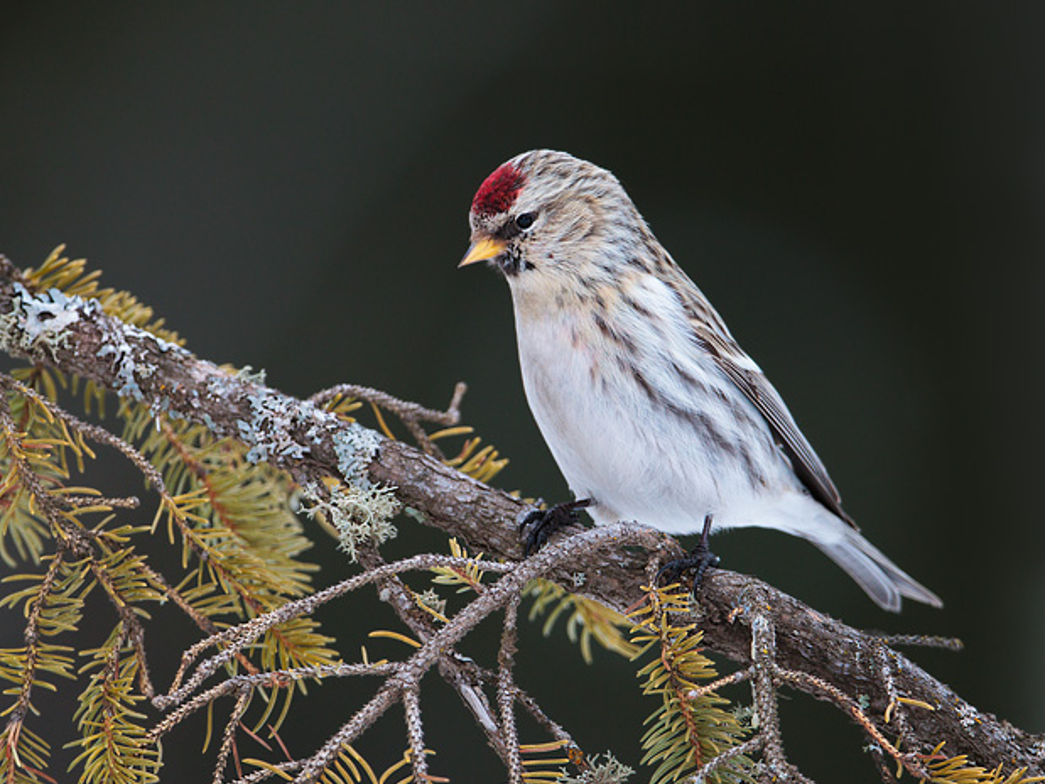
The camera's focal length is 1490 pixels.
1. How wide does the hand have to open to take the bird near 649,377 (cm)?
approx. 5.6 cm
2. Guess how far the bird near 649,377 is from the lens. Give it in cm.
approx. 27.2 cm
